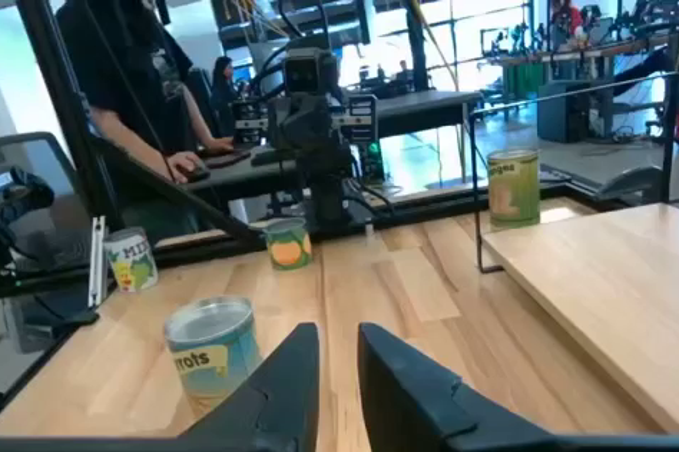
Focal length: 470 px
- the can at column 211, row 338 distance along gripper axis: 19.2 centimeters
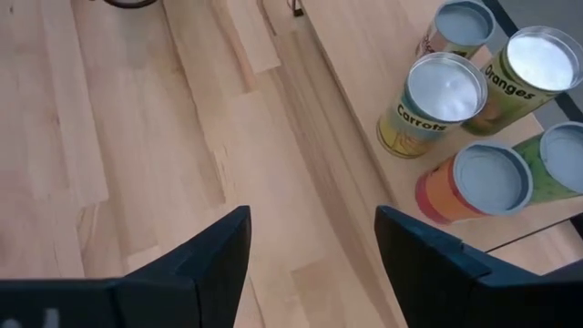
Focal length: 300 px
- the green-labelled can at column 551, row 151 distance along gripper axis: 15.2 centimeters
